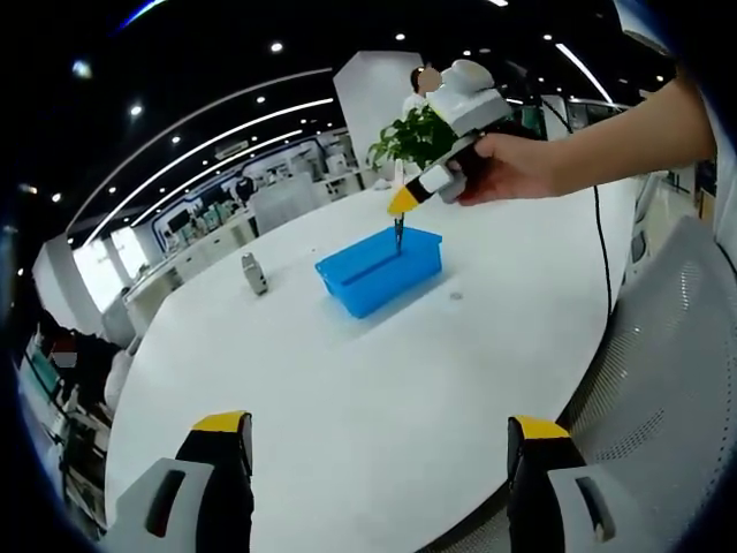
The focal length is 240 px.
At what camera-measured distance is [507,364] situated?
0.206m

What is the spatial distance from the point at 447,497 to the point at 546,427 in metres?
0.104

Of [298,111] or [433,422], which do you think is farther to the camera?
[298,111]

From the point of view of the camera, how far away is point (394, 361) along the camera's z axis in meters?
0.252

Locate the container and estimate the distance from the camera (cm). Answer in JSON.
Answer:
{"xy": [380, 271], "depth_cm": 30.8}

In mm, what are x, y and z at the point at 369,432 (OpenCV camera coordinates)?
(-11, 118, 191)

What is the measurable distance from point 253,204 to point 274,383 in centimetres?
150.1

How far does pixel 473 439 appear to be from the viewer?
160mm

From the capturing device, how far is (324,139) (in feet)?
13.853

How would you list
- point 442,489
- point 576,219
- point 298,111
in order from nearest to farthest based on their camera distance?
point 442,489 < point 576,219 < point 298,111

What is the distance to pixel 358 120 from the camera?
105.95 inches

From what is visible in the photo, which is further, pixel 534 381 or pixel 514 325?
pixel 514 325

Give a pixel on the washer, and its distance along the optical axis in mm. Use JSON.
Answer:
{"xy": [457, 295], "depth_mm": 309}

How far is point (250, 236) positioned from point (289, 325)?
2.873 meters

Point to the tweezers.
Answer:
(400, 236)

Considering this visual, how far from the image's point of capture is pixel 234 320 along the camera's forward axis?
416mm

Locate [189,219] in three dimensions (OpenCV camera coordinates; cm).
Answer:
(-382.8, -157.1, 354.0)

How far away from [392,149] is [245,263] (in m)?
0.540

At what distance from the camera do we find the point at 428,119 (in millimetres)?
535

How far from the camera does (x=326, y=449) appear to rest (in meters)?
0.183
